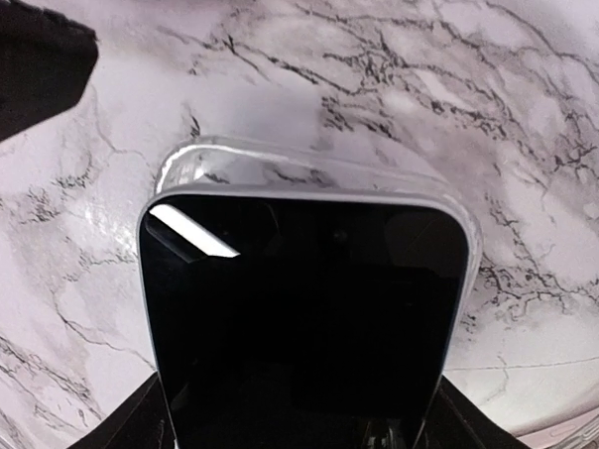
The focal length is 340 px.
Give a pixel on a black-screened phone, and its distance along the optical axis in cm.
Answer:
(301, 309), 7.2 cm

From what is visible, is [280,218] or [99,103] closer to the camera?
[280,218]

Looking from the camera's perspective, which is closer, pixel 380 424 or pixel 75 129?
pixel 380 424

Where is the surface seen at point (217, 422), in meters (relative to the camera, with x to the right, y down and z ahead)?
(-0.023, 0.056, 0.083)

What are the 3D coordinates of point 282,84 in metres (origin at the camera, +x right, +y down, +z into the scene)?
(-0.005, -0.042, 0.098)

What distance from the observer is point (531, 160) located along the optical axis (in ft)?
0.33

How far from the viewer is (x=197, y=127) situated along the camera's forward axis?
0.330ft

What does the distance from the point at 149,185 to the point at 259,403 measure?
0.07m

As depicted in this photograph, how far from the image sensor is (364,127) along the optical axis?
0.10 metres

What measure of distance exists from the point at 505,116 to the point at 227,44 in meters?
0.10

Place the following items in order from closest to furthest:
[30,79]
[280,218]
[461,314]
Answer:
[30,79], [280,218], [461,314]

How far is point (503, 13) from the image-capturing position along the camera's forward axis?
3.55 inches

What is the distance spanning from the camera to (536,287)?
0.11 meters

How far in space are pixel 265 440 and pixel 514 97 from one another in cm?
13.5

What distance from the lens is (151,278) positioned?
72 millimetres

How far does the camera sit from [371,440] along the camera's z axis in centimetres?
8.1

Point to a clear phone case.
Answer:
[306, 168]

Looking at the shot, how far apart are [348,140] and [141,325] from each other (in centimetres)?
9.9

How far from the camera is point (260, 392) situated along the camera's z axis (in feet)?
0.26
